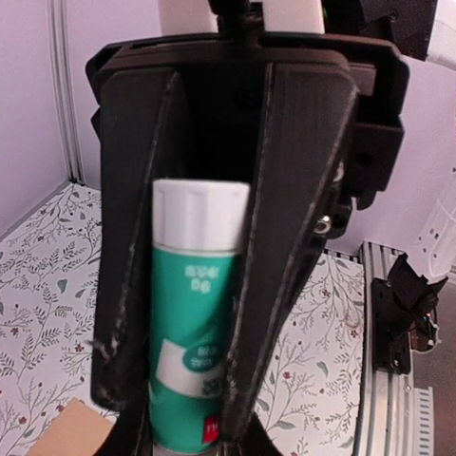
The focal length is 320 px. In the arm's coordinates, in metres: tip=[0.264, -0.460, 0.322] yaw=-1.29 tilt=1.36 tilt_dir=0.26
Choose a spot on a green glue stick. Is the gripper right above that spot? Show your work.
Green glue stick: pixel (199, 214)
Where the gripper would land: (187, 387)
Error right in the picture ≈ -0.001 m
Error up in the picture ≈ 0.002 m
Picture right, in the arm's axes = (cos(yaw), sin(yaw)) = (cos(-1.29), sin(-1.29)) = (0.277, -0.961)
Picture up, in the arm's axes = (-sin(yaw), cos(yaw)) = (0.961, 0.277)
Move = error right × picture right + error up × picture up = -0.001 × (0.277, -0.961) + 0.002 × (0.961, 0.277) = (0.002, 0.002) m
Goal = tip + move = (0.264, -0.460) + (0.002, 0.002) = (0.266, -0.458) m
Length of the move = √(0.002² + 0.002²) = 0.003 m
Lined up (within 0.02 m)? 0.003 < 0.02, so yes
